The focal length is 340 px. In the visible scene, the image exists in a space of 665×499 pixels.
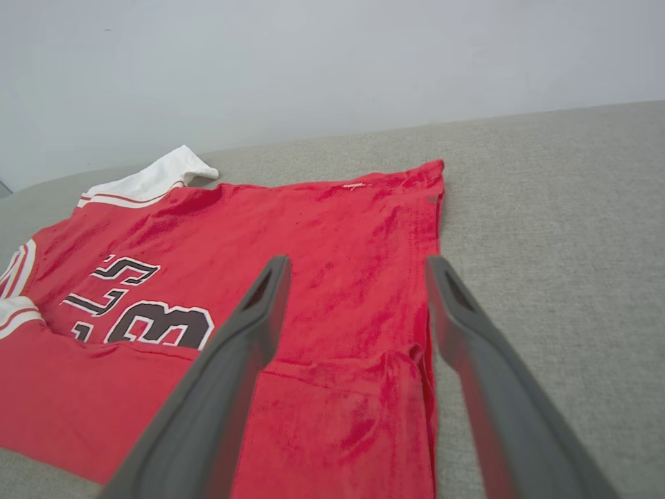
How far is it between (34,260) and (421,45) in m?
0.550

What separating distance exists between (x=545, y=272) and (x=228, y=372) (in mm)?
190

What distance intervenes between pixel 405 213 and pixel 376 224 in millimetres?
22

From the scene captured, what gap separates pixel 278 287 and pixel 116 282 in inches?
9.90

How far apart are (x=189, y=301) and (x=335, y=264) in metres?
0.108

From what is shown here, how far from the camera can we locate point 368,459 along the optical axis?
0.487 feet

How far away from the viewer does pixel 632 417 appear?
134 millimetres

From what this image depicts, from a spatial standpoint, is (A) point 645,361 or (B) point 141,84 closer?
(A) point 645,361

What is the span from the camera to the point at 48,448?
0.194 meters

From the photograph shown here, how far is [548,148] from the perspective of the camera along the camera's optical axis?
0.281m

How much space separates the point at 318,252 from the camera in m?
0.248

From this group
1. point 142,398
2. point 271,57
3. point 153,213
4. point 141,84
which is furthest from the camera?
point 141,84

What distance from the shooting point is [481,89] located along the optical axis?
511 mm

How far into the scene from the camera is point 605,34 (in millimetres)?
421

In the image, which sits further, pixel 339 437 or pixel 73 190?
pixel 73 190

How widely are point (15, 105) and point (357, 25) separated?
0.763 meters

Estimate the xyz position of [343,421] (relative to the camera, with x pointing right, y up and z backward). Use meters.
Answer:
(0.005, -0.083, -0.163)

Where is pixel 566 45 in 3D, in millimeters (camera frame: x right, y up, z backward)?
(330, 289, -443)

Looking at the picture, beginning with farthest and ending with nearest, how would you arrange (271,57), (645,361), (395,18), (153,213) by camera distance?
(271,57)
(395,18)
(153,213)
(645,361)

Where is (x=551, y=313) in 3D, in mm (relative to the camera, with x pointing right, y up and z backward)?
(118, -34, -173)

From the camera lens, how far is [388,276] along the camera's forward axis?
21.5 cm

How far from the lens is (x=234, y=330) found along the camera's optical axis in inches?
3.12

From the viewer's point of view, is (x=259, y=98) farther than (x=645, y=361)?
Yes
